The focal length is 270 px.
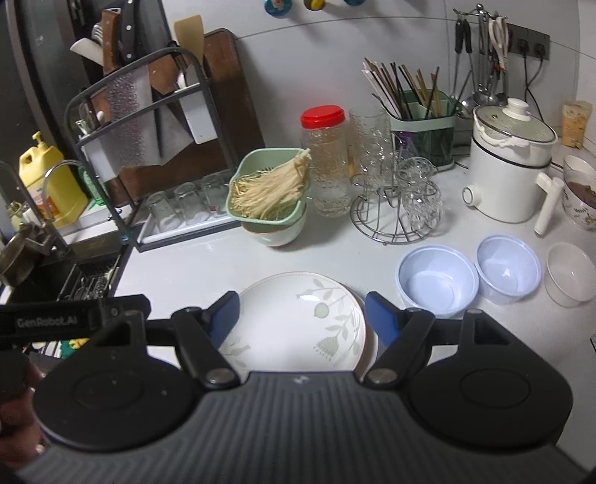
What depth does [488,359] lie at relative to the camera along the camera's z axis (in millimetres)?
54

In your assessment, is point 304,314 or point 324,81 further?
point 324,81

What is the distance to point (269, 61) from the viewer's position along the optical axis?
0.502 m

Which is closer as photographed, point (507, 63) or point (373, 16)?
point (373, 16)

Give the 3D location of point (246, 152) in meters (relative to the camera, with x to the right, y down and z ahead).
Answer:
(-0.116, -0.157, 0.547)

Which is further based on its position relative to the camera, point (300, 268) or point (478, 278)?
point (300, 268)

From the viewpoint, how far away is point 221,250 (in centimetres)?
51.9

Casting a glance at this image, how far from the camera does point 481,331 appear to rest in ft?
0.239

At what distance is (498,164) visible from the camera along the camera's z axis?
0.370 m

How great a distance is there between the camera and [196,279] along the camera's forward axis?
1.549 feet

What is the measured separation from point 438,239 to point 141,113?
21.81 inches

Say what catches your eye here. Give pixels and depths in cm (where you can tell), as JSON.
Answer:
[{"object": "small clear bowl", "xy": [570, 275]}, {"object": "white bowl", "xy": [276, 234], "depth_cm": 43.4}, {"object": "glass holder", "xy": [399, 208]}]

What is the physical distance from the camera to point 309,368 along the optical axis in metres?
0.313

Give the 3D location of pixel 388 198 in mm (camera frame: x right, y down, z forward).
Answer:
(175, -61, 539)

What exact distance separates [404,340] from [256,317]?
328 mm

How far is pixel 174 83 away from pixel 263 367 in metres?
0.459

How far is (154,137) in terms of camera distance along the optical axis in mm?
422

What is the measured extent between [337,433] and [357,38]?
633mm
